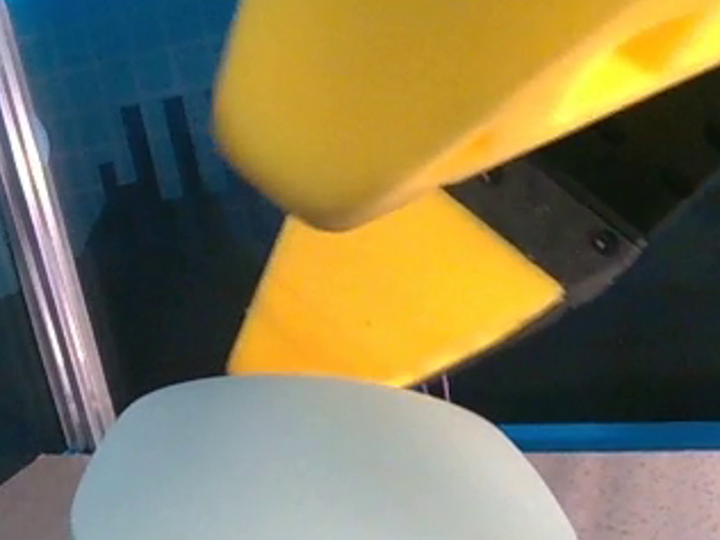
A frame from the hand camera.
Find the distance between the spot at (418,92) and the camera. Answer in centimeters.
6.5cm
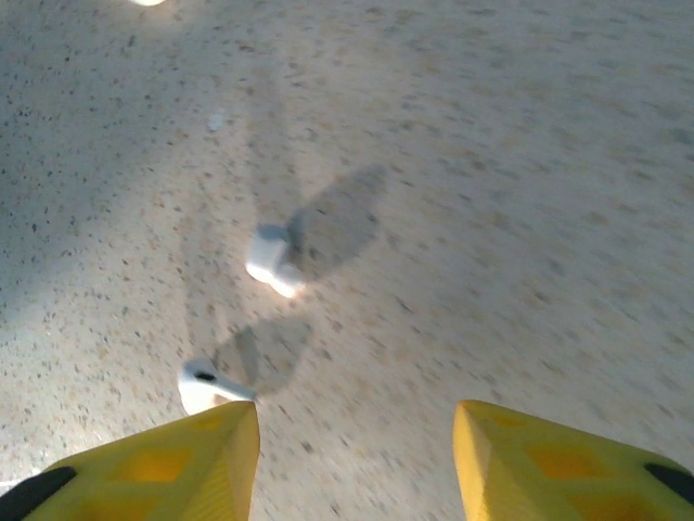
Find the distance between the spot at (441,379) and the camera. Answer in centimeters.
14.6cm
